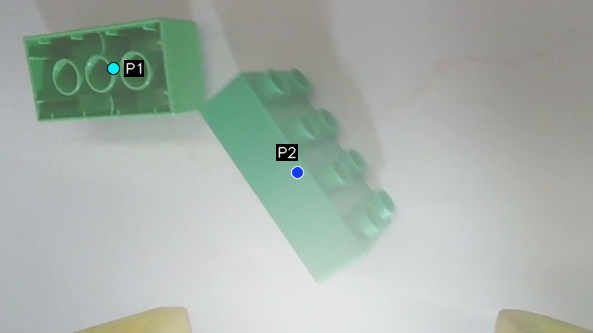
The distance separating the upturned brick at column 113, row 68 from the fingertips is 12 centimetres.
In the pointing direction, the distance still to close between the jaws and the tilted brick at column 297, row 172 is 5 centimetres.
